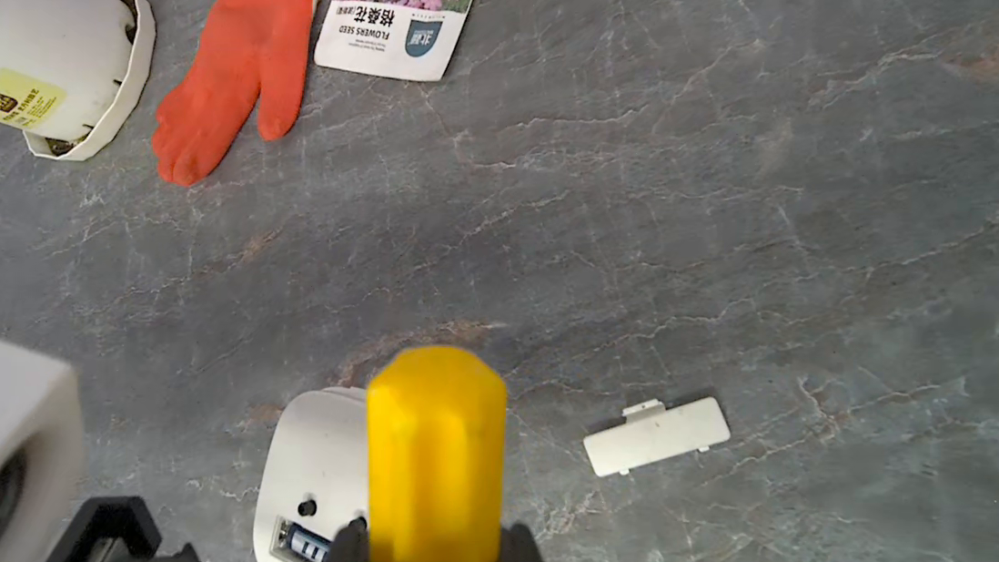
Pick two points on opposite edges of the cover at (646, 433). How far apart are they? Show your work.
Physical size ≈ 5.8 cm
Endpoints: (586, 452), (722, 410)
Size in pixels = √((722 − 586)² + (452 − 410)²) = 142 px
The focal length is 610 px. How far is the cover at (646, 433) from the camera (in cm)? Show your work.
Depth = focal length × physical size ÷ size in pixels = 610 × 5.8 ÷ 142 = 24.9 cm
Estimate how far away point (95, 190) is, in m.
0.511
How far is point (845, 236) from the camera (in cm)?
24.6
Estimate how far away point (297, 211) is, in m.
0.394
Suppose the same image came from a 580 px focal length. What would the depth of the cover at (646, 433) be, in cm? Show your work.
Depth = focal length × physical size ÷ size in pixels = 580 × 5.8 ÷ 142 = 23.7 cm
